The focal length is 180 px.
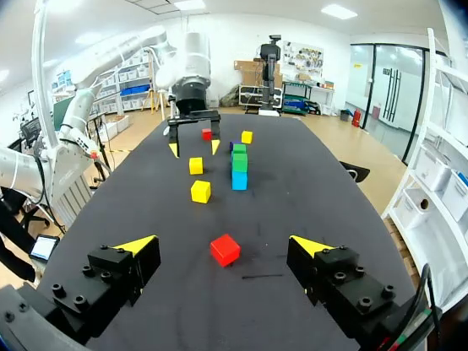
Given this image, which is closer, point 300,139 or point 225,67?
point 300,139

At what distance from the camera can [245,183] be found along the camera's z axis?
374mm

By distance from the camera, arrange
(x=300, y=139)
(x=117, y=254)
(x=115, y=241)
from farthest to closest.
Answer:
(x=300, y=139) → (x=115, y=241) → (x=117, y=254)

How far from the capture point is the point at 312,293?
0.217ft

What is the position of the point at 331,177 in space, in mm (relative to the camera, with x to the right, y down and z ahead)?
(261, 3, 432)

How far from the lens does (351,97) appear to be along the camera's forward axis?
3.964 meters

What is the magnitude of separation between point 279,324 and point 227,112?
12.634 feet

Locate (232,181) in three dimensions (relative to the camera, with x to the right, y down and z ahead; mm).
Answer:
(-3, 12, 376)

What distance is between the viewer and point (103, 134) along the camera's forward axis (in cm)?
236.9

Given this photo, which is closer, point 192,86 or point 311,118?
point 192,86

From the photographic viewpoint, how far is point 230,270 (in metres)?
0.228

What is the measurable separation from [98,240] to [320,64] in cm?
533.7

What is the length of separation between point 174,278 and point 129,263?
0.608ft

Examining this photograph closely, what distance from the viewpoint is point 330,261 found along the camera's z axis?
61mm

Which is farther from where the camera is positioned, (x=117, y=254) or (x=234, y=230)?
(x=234, y=230)

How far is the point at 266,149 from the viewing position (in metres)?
0.546

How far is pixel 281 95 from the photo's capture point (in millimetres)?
3603

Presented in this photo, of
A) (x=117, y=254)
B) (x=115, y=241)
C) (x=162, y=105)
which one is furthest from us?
(x=162, y=105)

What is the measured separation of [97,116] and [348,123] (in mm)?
4966

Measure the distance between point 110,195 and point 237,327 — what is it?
0.372 metres

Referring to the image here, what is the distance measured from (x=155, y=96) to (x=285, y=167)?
175.36 inches

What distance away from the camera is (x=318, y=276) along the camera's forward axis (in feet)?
0.210

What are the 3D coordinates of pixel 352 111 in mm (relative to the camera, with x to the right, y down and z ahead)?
(3365, -1802, 4003)
